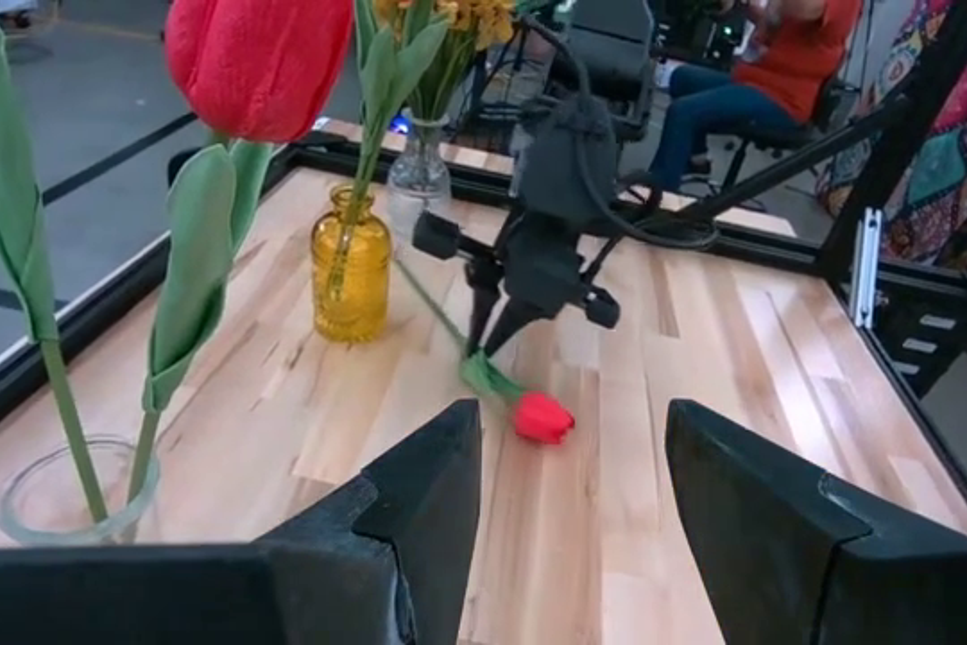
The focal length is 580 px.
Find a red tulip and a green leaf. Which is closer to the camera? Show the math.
Red tulip: at (255, 51), depth ≈ 10.6 cm
Green leaf: at (190, 303), depth ≈ 15.4 cm
Comparison: 10.6 < 15.4
Answer: red tulip
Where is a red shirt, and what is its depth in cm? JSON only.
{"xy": [804, 47], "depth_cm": 229.7}
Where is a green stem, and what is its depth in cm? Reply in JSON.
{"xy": [47, 346], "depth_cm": 19.3}
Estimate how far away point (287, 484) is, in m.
0.38
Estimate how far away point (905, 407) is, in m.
0.58
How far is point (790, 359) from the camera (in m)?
0.62
